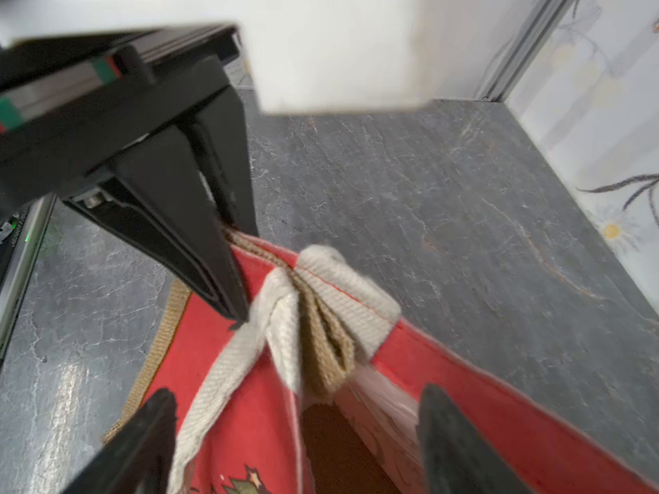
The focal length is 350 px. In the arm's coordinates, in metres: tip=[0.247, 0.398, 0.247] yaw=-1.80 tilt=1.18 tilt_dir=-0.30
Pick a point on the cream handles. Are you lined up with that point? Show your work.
Cream handles: pixel (328, 270)
Going straight down, the gripper lands at: (244, 489)
Offset right in the image ≈ 0.011 m
Offset up in the image ≈ 0.038 m
Image right, in the arm's axes = (cos(yaw), sin(yaw)) = (cos(-1.80), sin(-1.80)) = (-0.227, -0.974)
Image up, in the arm's axes = (-sin(yaw), cos(yaw)) = (0.974, -0.227)
Move = offset right · image right + offset up · image up = 0.011 · (-0.227, -0.974) + 0.038 · (0.974, -0.227) = (0.035, -0.019) m
Target = tip + move = (0.247, 0.398) + (0.035, -0.019) = (0.282, 0.379) m
Length of the move = √(0.035² + (-0.019)²) = 0.040 m
Lined up (within 0.02 m)? 0.040 ≥ 0.02, so no
